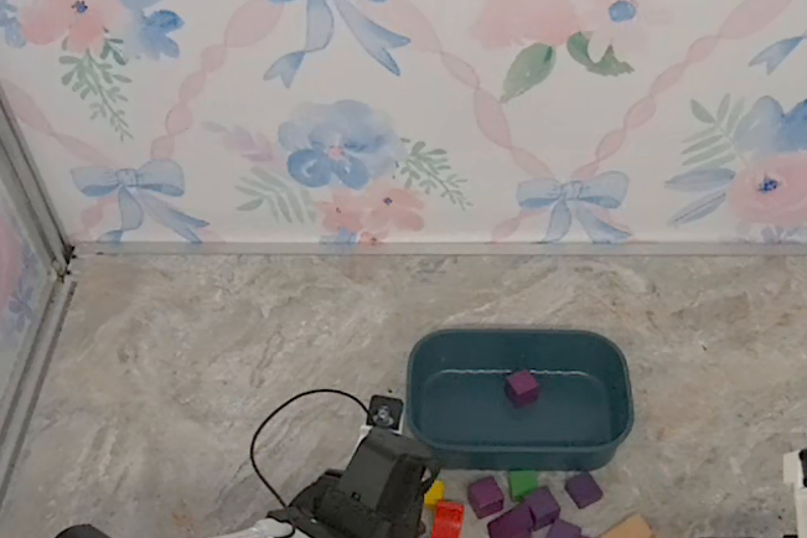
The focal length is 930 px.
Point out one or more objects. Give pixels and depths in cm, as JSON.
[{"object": "natural wood brick", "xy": [632, 534], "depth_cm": 96.3}]
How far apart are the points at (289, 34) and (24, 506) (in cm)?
58.9
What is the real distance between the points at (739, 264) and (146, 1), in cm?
79.0
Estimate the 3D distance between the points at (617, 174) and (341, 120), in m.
0.354
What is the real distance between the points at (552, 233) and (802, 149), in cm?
33.0
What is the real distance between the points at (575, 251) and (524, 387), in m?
0.269
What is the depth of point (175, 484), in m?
1.014
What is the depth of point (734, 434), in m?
1.057
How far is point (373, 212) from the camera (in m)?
1.222
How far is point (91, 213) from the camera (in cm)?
122.3
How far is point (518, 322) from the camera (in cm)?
115.6
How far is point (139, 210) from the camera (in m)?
1.219
